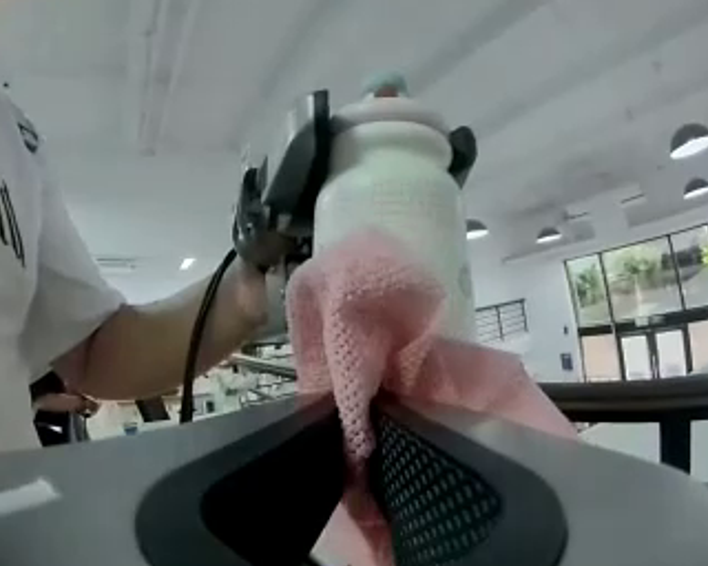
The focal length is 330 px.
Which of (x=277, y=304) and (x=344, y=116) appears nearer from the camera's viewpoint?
(x=344, y=116)

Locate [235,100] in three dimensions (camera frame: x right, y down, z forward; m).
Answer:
(-1.321, -1.960, 3.219)

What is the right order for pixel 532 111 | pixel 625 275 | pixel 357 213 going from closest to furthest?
1. pixel 357 213
2. pixel 532 111
3. pixel 625 275

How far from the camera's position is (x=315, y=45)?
260.4cm

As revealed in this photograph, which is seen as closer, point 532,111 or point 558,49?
point 558,49

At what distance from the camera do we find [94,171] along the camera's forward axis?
356.4 cm

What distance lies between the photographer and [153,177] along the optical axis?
13.141ft

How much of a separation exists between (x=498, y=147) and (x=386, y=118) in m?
5.153

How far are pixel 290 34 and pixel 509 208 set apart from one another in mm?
5290

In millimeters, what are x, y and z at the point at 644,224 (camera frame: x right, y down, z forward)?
(5687, -973, 5192)

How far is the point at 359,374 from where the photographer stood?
10.9 cm

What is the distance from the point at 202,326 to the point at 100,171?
4.797m

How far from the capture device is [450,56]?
9.283ft

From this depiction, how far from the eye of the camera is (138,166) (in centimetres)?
377.0

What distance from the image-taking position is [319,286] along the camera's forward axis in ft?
0.385

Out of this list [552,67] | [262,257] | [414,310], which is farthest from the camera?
[552,67]

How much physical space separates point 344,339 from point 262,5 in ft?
9.963

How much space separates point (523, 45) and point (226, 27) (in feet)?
9.396

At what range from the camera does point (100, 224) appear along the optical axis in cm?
445.7

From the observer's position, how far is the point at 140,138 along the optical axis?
3231 millimetres

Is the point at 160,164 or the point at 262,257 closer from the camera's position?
the point at 262,257

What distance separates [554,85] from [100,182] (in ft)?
19.387

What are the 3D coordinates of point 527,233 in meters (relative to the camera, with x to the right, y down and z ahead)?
(3.620, -0.972, 6.415)
